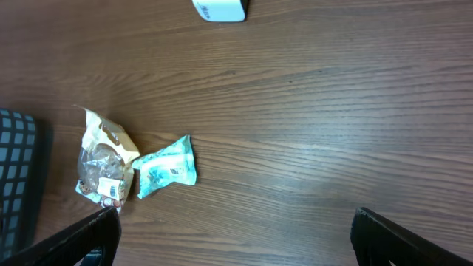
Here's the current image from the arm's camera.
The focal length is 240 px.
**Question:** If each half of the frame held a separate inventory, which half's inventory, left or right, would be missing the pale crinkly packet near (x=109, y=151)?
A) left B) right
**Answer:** B

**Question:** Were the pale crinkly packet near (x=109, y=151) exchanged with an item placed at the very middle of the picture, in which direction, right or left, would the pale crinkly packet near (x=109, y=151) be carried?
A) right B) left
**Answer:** A

